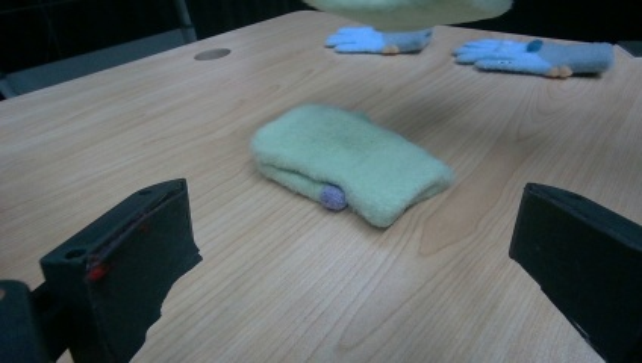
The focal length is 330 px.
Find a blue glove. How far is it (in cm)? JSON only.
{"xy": [359, 40], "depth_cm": 41.1}
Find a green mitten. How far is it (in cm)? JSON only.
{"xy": [324, 152], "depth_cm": 19.7}
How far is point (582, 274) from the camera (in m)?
0.07
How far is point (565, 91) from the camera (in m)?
0.28
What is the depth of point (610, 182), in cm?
18.4
